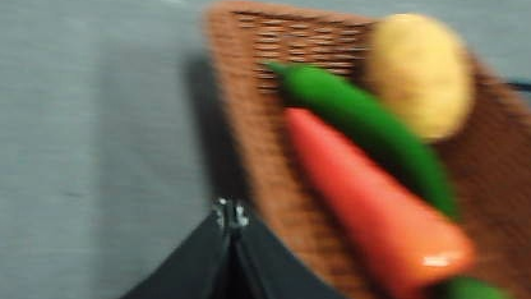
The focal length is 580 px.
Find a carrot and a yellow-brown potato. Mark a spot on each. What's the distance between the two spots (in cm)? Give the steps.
Carrot: at (414, 249), depth ≈ 24.9 cm
Yellow-brown potato: at (419, 68), depth ≈ 35.6 cm
Offset in the image plane ≈ 9.2 cm
Depth offset = 35.6 - 24.9 = 10.7 cm
Total distance = √(offset in the image plane² + depth offset²) = √(9.2² + 10.7²) = 14.1 cm
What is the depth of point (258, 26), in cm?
38.7
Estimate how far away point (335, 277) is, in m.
0.274
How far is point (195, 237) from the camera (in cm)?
11.1
